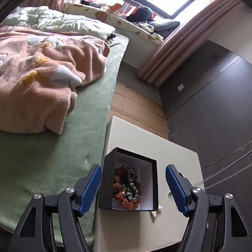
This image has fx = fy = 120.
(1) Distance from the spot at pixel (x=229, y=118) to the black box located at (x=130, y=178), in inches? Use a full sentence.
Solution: The real-world distance between the black box located at (x=130, y=178) and the spot at pixel (x=229, y=118) is approximately 35.4 in.
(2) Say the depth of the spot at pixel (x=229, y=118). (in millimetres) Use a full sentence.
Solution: Looking through the camera, the spot at pixel (x=229, y=118) is about 656 mm away.
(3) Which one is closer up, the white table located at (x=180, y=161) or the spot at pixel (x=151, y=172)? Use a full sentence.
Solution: Weighing the white table located at (x=180, y=161) against the spot at pixel (x=151, y=172) for camera distance, the nearer is the spot at pixel (x=151, y=172).
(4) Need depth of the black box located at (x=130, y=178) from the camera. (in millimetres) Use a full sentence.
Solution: In camera coordinates, the black box located at (x=130, y=178) has a depth of 226 mm.
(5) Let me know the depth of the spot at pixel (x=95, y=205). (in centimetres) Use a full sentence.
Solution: Measured from the camera, the spot at pixel (x=95, y=205) is 19.6 cm away.
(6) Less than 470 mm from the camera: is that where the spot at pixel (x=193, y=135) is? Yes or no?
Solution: no
